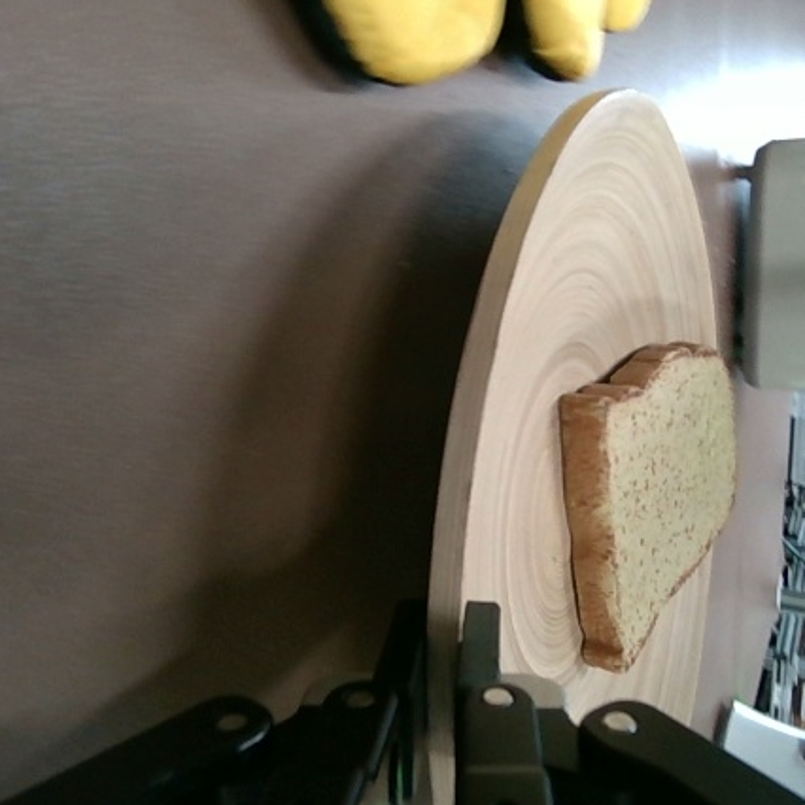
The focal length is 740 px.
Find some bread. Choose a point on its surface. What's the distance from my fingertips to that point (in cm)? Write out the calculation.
Where the fingertips would meet: at (445, 672), depth ≈ 16.4 cm
Bread: at (647, 433), depth ≈ 28.9 cm
Ahead = object depth − fingertip depth = 28.9 − 16.4 = 12.5 cm
Right of the fingertips ≈ 7.2 cm
Down from the fingertips ≈ -4.7 cm
Straight-line distance = √(ahead² + right² + down²) = √(12.5² + 7.2² + (-4.7)²) = 15.2 cm
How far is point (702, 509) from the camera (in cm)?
35.7
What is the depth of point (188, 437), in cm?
14.3
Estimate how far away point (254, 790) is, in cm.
10.7
